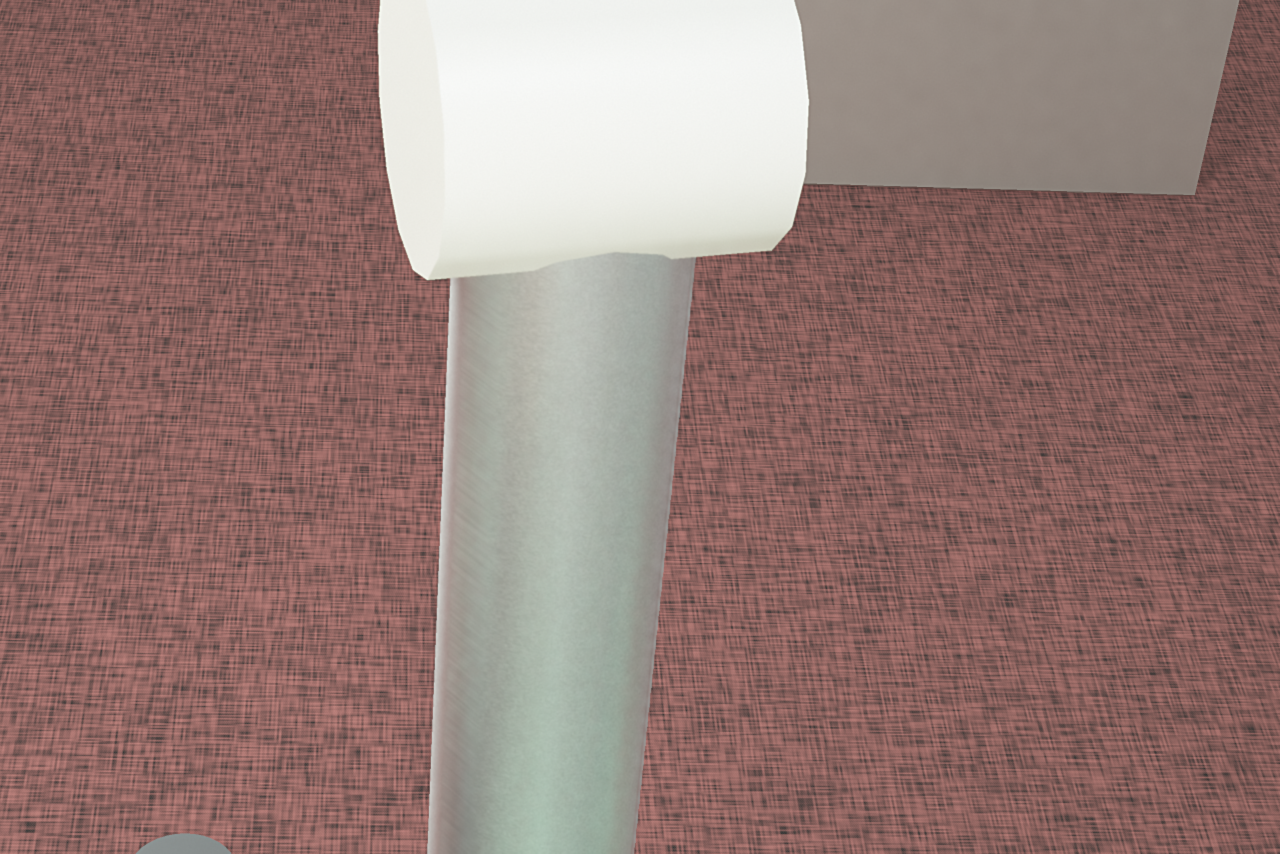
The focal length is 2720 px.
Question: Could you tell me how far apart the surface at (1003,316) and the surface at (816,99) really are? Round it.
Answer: About 0.3 meters

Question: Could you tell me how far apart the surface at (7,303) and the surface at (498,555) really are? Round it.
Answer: About 2.0 meters

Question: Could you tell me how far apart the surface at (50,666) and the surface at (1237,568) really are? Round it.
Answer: About 1.0 meters

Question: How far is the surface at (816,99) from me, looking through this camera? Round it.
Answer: About 2.8 meters

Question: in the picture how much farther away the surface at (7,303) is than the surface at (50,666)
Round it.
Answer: About 0.4 meters

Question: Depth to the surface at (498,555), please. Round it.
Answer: About 0.7 meters

